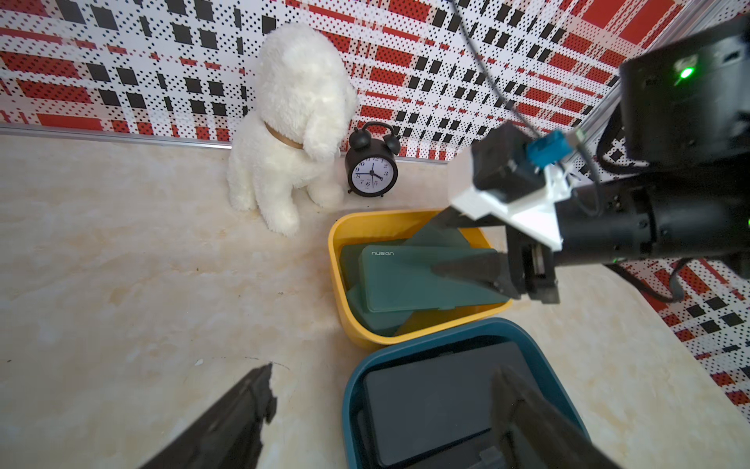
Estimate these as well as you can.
Relative to the gripper, the yellow tub located at 365,227 is on the left.
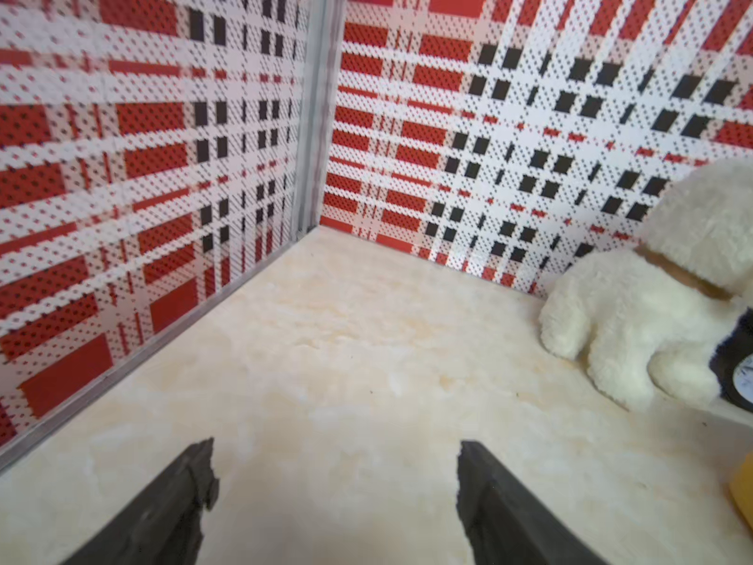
Relative to the gripper, the plush bear is on the right.
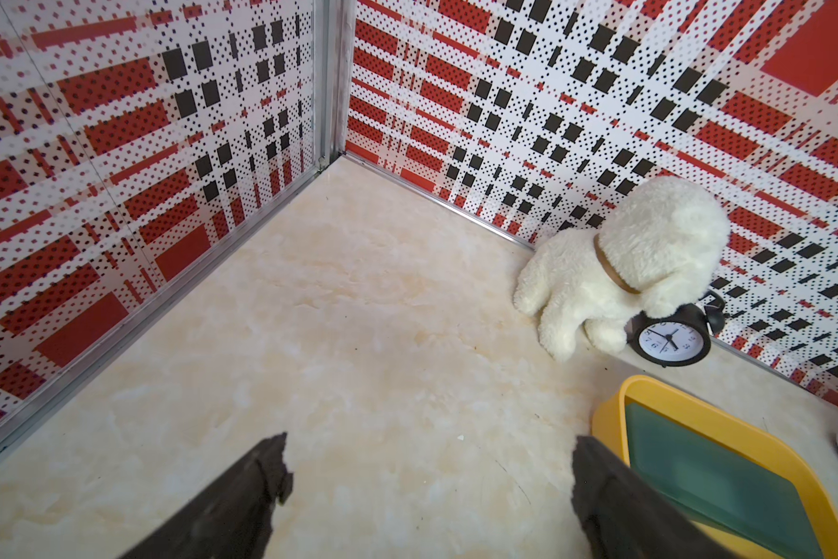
Relative to the gripper, the plush bear is on the right.
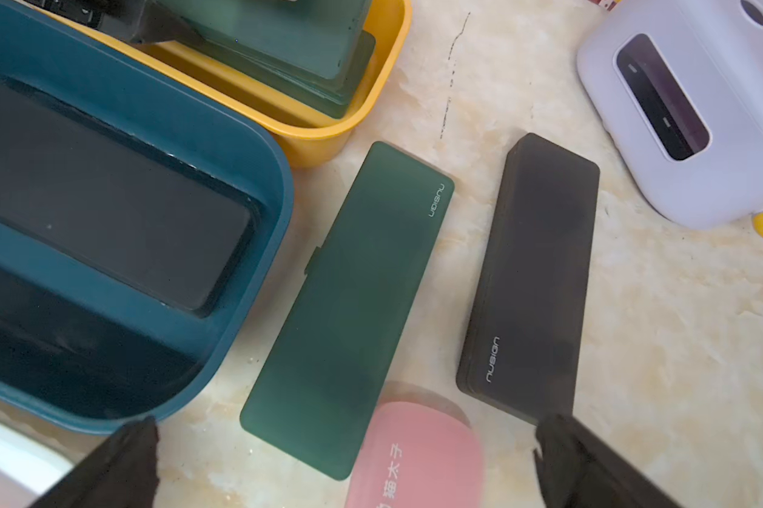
Relative to the gripper, the black case located at 523,337 is on the right.
